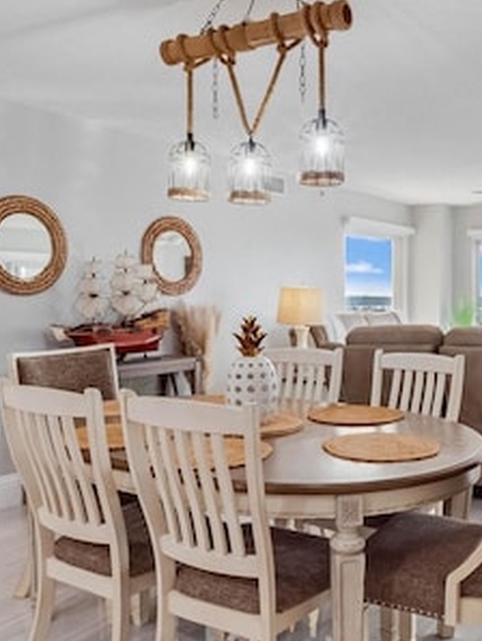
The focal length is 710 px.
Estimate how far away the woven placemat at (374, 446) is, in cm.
217.4
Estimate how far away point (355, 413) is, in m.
2.736
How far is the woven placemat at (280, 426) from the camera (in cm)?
249.9
